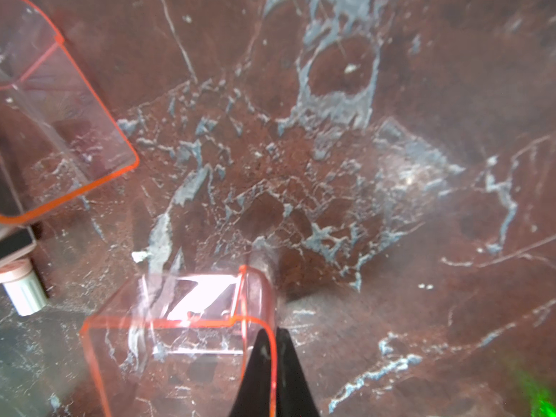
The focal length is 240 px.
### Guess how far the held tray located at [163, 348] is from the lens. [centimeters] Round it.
around 13 centimeters

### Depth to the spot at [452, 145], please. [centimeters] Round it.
around 8 centimeters

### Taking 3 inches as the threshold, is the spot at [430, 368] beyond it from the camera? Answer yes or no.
yes

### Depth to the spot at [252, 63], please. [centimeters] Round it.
around 8 centimeters

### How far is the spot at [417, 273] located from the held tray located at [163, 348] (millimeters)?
around 133 millimeters

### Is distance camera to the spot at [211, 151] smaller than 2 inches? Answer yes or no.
no

